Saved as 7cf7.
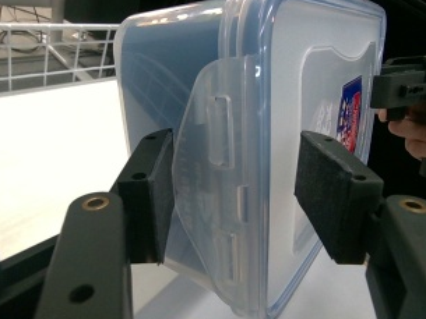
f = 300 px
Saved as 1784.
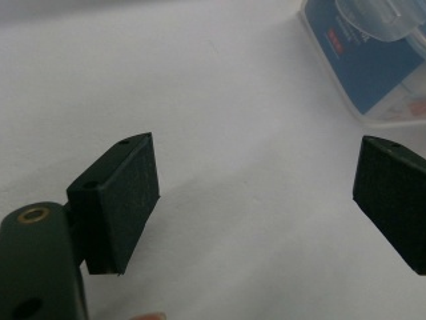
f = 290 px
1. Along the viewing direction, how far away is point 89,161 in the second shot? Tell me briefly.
The camera is 5.1 inches from point 89,161 in the second shot.
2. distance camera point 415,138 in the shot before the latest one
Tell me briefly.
Close to 11.0 inches.
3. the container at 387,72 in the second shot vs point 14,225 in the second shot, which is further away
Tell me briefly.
The container at 387,72 in the second shot.
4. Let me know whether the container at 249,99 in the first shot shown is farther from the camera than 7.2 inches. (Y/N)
N.
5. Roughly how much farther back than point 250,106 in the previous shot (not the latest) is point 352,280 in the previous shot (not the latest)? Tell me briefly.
16.1 inches more distance.
